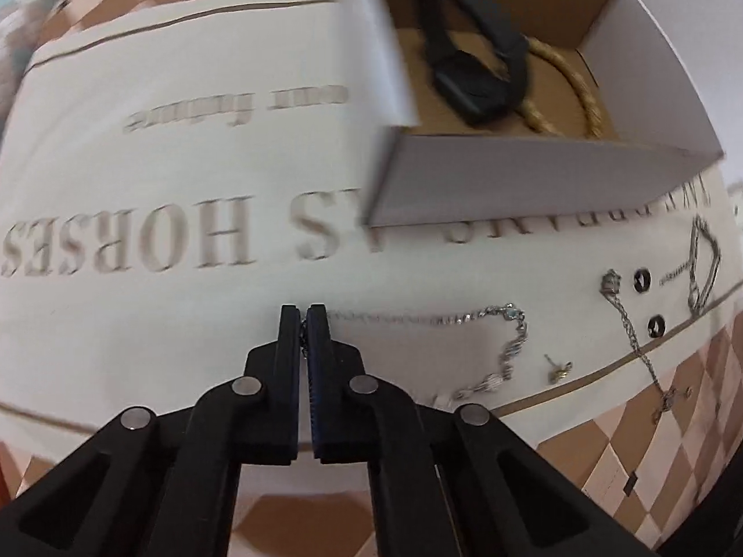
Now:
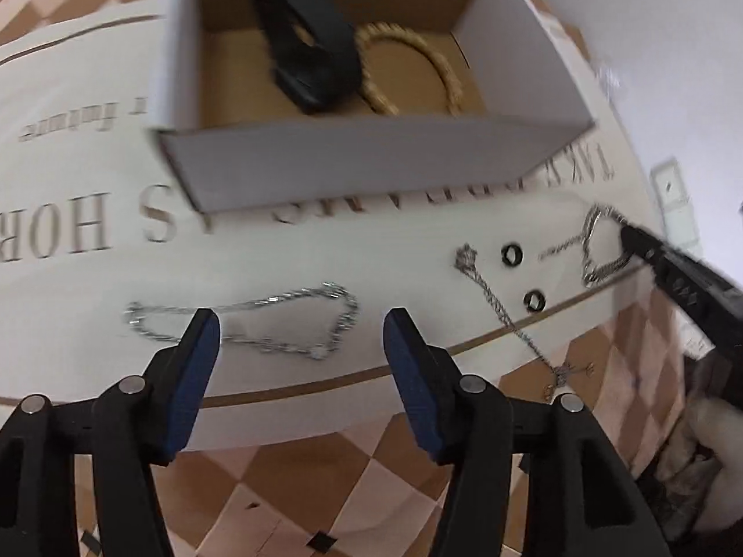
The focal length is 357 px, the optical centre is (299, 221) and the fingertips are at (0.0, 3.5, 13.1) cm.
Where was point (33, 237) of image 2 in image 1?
[146, 244]
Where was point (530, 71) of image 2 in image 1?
[662, 97]
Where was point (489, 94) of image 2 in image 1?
[618, 118]
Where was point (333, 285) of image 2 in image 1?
[513, 308]
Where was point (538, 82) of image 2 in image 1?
[670, 109]
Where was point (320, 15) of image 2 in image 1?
[496, 21]
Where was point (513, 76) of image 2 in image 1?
[645, 100]
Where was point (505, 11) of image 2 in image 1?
[636, 33]
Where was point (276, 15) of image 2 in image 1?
[433, 17]
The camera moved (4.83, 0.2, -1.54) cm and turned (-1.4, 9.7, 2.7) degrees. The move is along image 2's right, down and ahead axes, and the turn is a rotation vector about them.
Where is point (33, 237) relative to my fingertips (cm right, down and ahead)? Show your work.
In image 1: (146, 244)
Lens distortion: too large to triangulate
Depth ≈ 14.7 cm
Right of the camera ≈ -13.8 cm
Down from the camera ≈ 0.9 cm
From the fingertips = (right, down, depth) − fingertips = (-13.8, 0.9, 14.7) − (0.0, 3.5, 13.1) = (-13.8, -2.6, 1.6) cm
Between the fingers? no
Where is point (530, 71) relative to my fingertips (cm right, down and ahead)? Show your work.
In image 1: (662, 97)
Lens distortion: too large to triangulate
Depth ≈ 15.0 cm
Right of the camera ≈ 12.4 cm
Down from the camera ≈ -8.1 cm
From the fingertips = (right, down, depth) − fingertips = (12.4, -8.1, 15.0) − (0.0, 3.5, 13.1) = (12.4, -11.6, 1.9) cm
Between the fingers? no
